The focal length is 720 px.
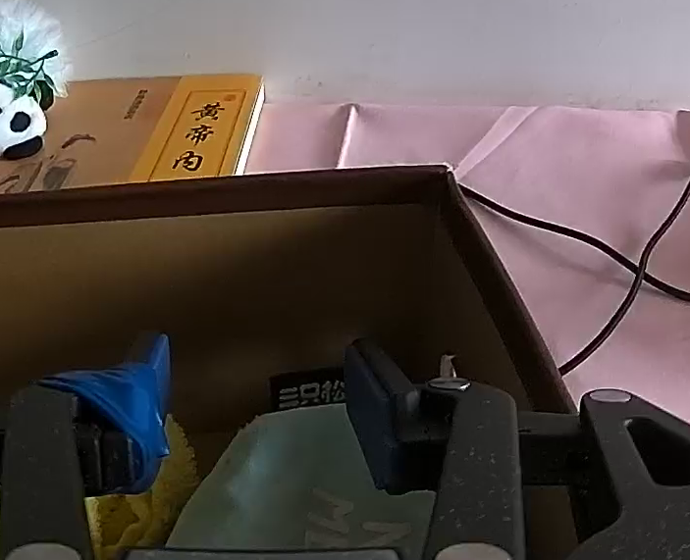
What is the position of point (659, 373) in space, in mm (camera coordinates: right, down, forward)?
(132, 42, 288)

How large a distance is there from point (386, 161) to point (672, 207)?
16.5cm

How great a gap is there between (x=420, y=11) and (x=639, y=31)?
14.6 centimetres

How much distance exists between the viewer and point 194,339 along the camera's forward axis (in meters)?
0.23

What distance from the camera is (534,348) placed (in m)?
0.16

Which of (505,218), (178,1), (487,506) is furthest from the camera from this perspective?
(178,1)

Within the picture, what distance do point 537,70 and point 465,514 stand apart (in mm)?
425

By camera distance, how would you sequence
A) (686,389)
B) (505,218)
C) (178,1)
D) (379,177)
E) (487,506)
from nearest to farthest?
1. (487,506)
2. (379,177)
3. (686,389)
4. (505,218)
5. (178,1)

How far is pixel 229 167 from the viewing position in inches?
14.92

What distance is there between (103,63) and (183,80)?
5.7 cm

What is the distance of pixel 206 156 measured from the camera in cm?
38.6

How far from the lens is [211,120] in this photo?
41.5 cm

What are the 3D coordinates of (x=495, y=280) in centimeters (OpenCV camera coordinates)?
(3.6, 0.1, 17.4)

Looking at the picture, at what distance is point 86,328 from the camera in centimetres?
22.3

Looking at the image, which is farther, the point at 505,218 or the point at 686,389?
the point at 505,218

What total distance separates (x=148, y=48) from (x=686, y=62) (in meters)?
0.36

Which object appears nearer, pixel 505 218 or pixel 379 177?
pixel 379 177

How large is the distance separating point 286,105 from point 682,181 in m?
0.25

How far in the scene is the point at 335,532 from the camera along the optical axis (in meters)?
0.14

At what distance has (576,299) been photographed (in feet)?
1.06

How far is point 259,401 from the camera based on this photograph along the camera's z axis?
258 mm

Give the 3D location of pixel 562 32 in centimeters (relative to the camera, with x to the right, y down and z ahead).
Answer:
(14.1, -15.1, 43.0)

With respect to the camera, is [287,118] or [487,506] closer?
[487,506]
